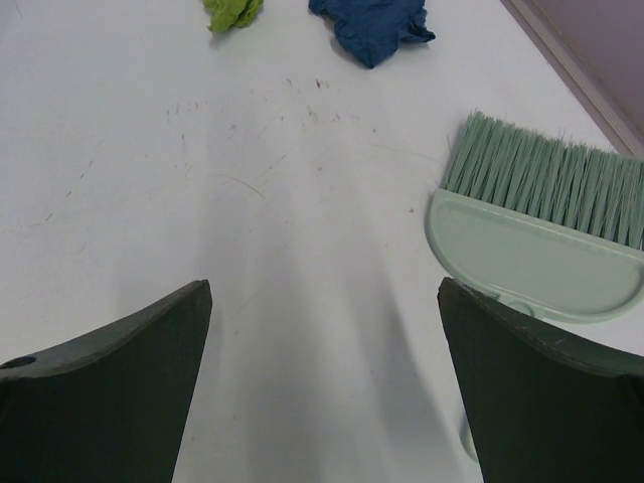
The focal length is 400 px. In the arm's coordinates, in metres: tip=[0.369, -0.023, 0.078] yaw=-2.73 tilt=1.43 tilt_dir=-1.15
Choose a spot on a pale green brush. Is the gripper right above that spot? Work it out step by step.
Pale green brush: at (535, 221)
Where the gripper would land: (333, 338)
Error right in the picture ≈ 0.118 m
Error up in the picture ≈ 0.063 m
Picture right, in the arm's axes = (cos(yaw), sin(yaw)) = (cos(-2.73), sin(-2.73)) = (-0.916, -0.400)
Picture up, in the arm's axes = (-sin(yaw), cos(yaw)) = (0.400, -0.916)
Move = error right × picture right + error up × picture up = 0.118 × (-0.916, -0.400) + 0.063 × (0.400, -0.916) = (-0.083, -0.105) m
Target = tip + move = (0.369, -0.023) + (-0.083, -0.105) = (0.286, -0.128) m
Length of the move = √((-0.083)² + (-0.105)²) = 0.134 m
Lined up (within 0.02 m)? 0.134 ≥ 0.02, so no
